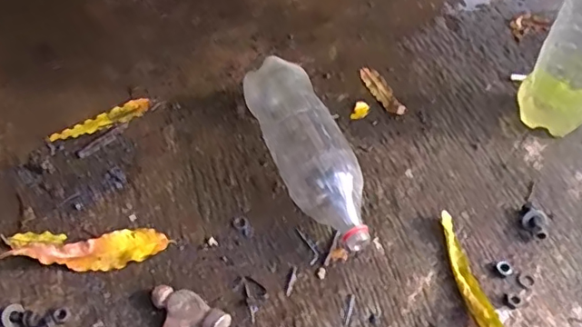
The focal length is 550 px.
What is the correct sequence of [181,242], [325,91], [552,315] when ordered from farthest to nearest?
1. [325,91]
2. [181,242]
3. [552,315]

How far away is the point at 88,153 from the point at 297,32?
1.277 feet

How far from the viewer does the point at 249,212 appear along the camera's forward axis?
71.6 centimetres

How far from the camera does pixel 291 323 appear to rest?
0.623 metres

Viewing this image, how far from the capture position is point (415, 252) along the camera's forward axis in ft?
2.211

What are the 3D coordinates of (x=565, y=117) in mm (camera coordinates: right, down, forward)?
(354, -60, 731)

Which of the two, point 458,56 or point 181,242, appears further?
point 458,56

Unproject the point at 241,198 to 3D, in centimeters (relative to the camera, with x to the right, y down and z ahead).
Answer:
(-6.7, 4.6, 73.5)

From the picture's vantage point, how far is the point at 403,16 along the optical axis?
962mm

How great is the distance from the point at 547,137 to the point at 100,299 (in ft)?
2.021

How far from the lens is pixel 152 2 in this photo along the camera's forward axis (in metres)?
1.021

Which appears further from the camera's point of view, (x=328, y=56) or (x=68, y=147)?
(x=328, y=56)

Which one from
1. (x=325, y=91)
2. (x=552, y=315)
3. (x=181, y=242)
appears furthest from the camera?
(x=325, y=91)

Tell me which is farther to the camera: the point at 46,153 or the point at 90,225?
the point at 46,153

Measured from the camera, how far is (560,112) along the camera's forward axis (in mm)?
728

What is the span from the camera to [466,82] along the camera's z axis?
84.5cm

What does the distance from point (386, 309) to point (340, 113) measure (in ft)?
0.978

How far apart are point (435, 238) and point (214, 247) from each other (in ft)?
0.883

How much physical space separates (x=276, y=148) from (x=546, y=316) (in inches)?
14.09

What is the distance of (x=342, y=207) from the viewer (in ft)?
2.031

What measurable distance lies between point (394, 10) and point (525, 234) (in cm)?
46.8

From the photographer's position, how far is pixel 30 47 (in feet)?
3.229

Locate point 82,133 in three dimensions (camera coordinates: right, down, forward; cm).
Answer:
(-30.8, -4.5, 80.1)
